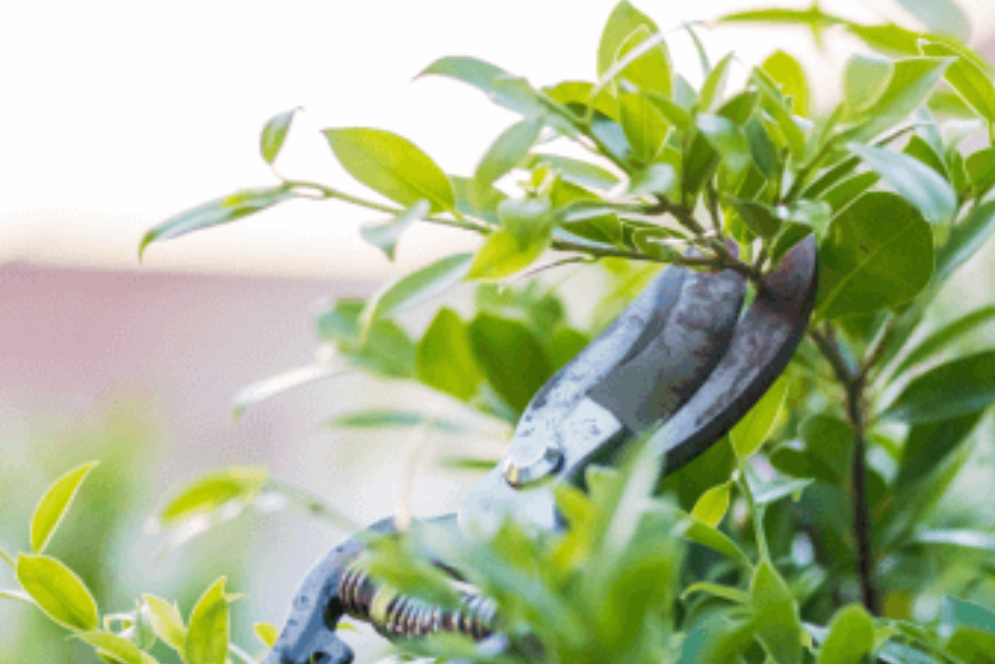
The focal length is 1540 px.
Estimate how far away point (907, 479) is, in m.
0.331
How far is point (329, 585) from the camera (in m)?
0.300
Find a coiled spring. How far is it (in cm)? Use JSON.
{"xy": [411, 609], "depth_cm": 28.1}
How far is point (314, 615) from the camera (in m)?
0.299
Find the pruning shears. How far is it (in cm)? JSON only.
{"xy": [553, 441], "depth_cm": 29.4}
